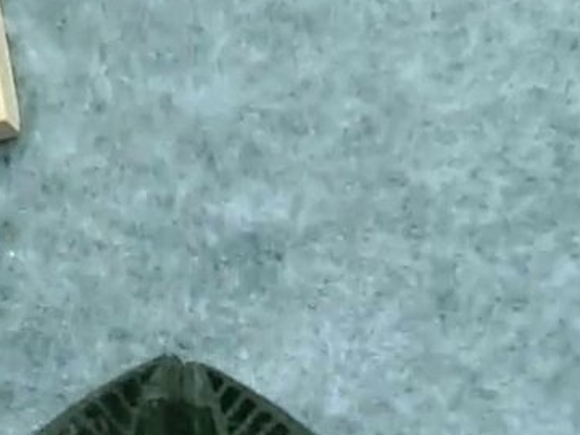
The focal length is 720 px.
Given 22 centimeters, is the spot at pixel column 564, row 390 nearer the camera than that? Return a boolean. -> True
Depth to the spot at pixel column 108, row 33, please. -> Its depth is about 14.6 centimeters.
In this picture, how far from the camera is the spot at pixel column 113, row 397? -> I'd estimate 11.0 centimeters.
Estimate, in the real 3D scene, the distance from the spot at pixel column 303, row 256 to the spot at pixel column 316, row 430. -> Around 3.2 centimeters.
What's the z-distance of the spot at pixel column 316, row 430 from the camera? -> 13.3 centimeters from the camera.
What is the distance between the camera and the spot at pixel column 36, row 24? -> It's 14.6 centimeters away.
